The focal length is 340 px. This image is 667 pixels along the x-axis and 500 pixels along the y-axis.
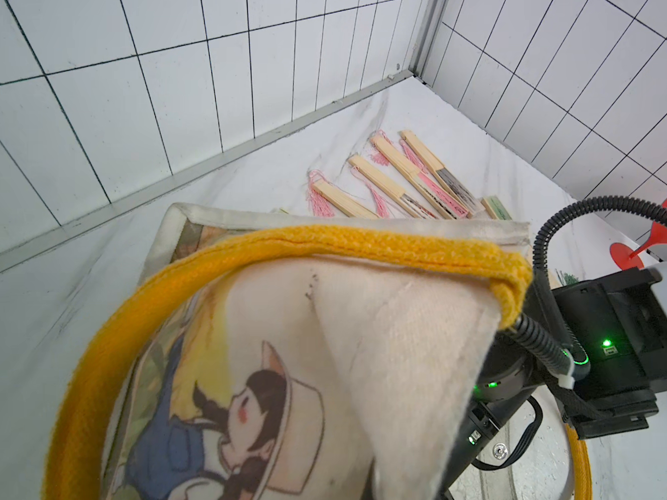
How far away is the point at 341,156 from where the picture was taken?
562 millimetres

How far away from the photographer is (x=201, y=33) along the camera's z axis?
1.388 feet

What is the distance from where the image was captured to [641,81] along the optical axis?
0.529m

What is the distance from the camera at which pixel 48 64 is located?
34.9 cm

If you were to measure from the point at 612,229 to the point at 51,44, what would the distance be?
82.5 cm

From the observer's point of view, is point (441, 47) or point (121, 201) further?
point (441, 47)

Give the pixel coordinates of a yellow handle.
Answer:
(314, 241)

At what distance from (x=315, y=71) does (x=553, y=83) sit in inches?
18.53

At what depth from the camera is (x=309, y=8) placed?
507mm

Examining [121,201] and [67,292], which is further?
[121,201]

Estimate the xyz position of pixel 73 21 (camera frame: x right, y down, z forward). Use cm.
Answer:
(-21.2, -17.8, 34.3)

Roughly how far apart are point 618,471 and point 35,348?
24.45 inches

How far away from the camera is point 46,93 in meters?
0.359

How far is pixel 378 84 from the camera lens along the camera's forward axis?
2.345 feet

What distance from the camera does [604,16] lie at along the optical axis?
20.93 inches

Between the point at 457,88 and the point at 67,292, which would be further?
the point at 457,88

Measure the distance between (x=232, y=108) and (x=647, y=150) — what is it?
0.733 meters

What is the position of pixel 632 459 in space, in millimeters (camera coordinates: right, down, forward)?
(371, 246, 346)
